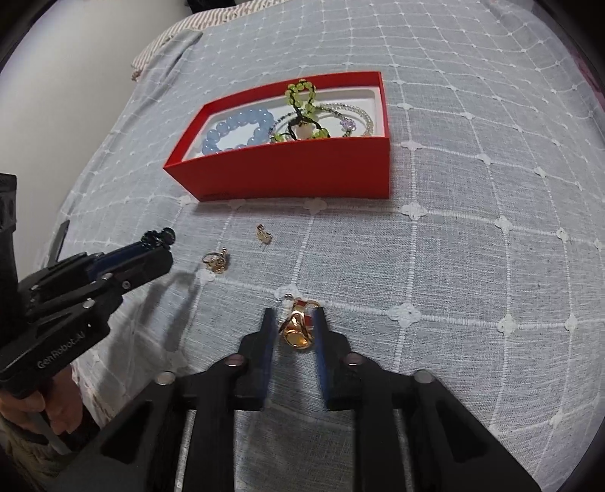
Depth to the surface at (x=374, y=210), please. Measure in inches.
6.0 inches or so.

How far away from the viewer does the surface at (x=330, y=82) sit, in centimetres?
It's 15.5 centimetres away.

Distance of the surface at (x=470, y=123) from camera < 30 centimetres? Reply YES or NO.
YES

